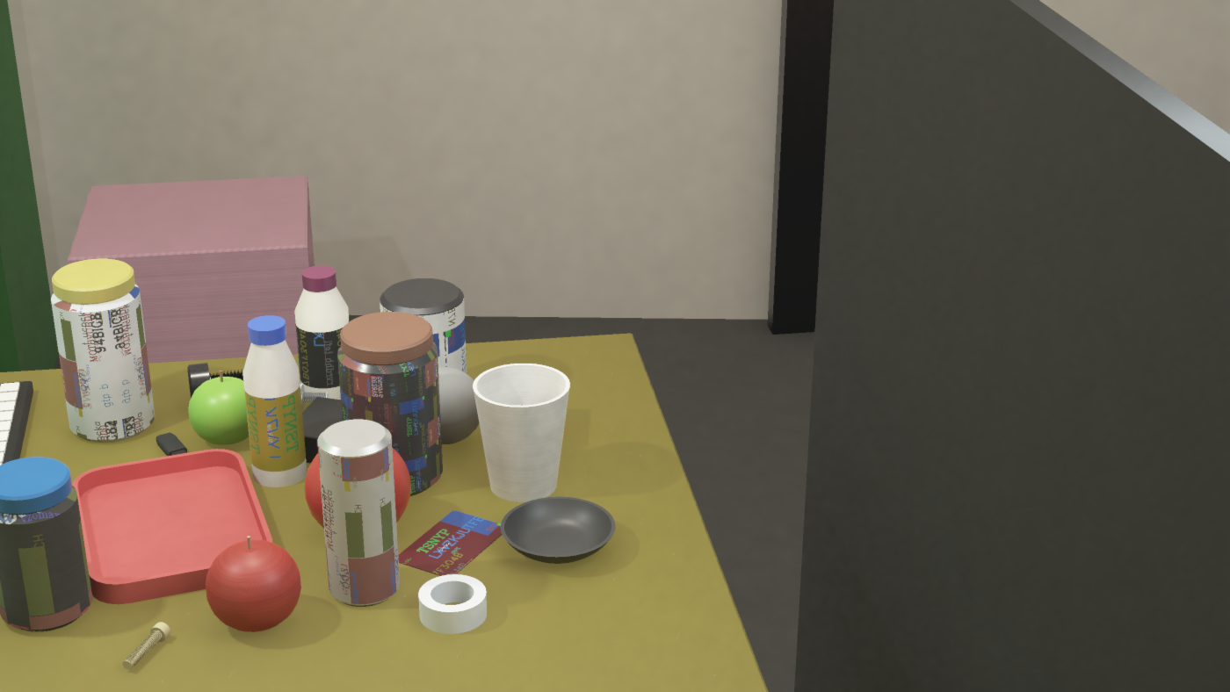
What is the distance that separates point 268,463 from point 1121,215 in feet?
2.426

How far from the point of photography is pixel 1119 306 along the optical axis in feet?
3.522

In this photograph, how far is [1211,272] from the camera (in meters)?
0.955

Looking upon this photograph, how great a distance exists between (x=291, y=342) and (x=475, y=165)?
3.385ft

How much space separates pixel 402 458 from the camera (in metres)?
1.448

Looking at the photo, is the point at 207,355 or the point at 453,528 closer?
the point at 453,528

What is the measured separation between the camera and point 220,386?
1.528 meters

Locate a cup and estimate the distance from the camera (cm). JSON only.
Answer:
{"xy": [522, 429], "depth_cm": 142.5}

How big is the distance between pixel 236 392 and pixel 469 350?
27.0 cm

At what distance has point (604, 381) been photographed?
1.664m

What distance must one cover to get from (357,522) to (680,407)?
7.696ft

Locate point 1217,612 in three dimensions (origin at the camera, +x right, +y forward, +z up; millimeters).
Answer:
(328, 973, -145)

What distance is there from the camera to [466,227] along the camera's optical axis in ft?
12.840

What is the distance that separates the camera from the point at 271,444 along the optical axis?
4.815 ft

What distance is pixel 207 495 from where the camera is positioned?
1.467 metres

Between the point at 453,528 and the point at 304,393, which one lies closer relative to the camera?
the point at 453,528

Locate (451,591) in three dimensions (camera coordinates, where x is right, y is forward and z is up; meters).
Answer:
(-0.122, 1.328, -0.183)

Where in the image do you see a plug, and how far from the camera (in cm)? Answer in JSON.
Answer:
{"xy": [170, 444], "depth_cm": 153.4}

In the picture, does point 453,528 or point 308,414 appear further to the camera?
point 308,414
